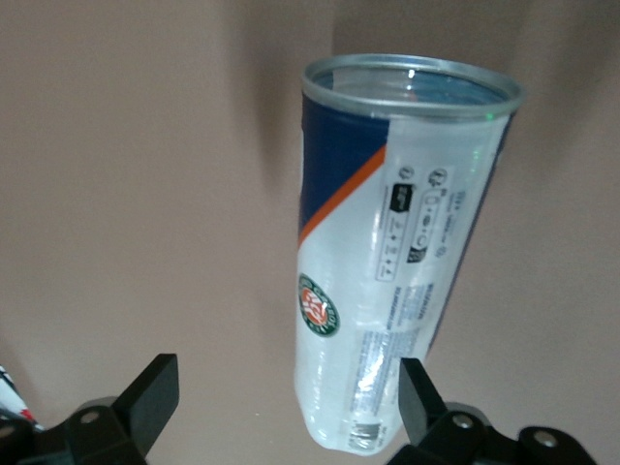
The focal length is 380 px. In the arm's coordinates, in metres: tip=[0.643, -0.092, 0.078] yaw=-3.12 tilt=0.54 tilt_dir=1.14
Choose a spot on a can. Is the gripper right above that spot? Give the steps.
Can: pixel (405, 131)
Where the gripper would land: (302, 341)
Gap right in the picture ≈ 0.038 m
Gap up in the picture ≈ 0.108 m
Picture right, in the arm's axes = (cos(yaw), sin(yaw)) = (cos(-3.12), sin(-3.12)) = (-1.000, -0.022)
Picture up, in the arm's axes = (-sin(yaw), cos(yaw)) = (0.022, -1.000)
Move = gap right × picture right + gap up × picture up = 0.038 × (-1.000, -0.022) + 0.108 × (0.022, -1.000) = (-0.036, -0.109) m
Goal = tip + move = (0.643, -0.092) + (-0.036, -0.109) = (0.607, -0.201) m
Distance to move = √((-0.036)² + (-0.109)²) = 0.115 m
Lined up (within 0.02 m)? 0.115 ≥ 0.02, so no
